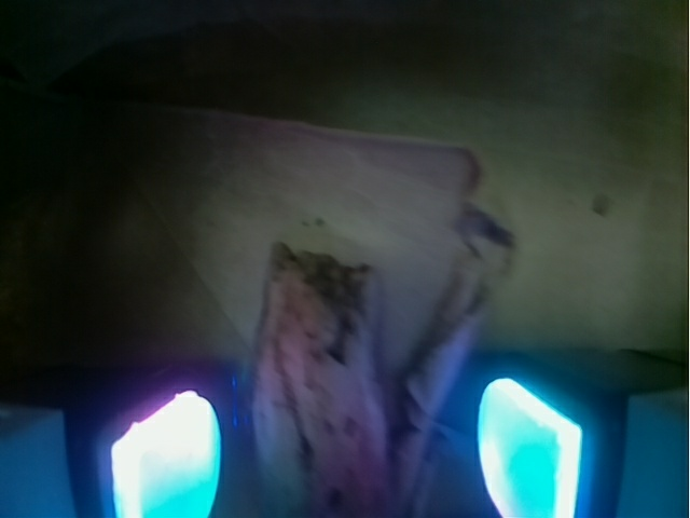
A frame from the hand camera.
Based on this photo, what's the distance between point (163, 192) and point (579, 218) in centimeters? Tell me briefly.
Answer:
Just about 8.6 cm.
depth from camera for point (579, 218)
(in centimeters) Tell me briefly.
Answer:
Roughly 6.8 cm from the viewpoint.
Estimate the distance between the camera and point (163, 192). (in centimeters) Tell me briefly.
Answer:
Close to 7.6 cm.
Using depth, how far is point (680, 339) from point (533, 24) in centimeters? Tell me briefly.
Answer:
Around 7.0 cm, point to point.
Say whether point (458, 401) is located less than 4.2 cm from the camera that shot this. Reply YES or NO.
Answer:
NO
What's the depth of point (533, 24) in this frame in centimeters? Tell me briefly.
Answer:
Roughly 6.4 cm from the viewpoint.
what depth is point (530, 73) at
(in centimeters) Answer in a sentence.
Answer:
I'd estimate 6.7 cm.
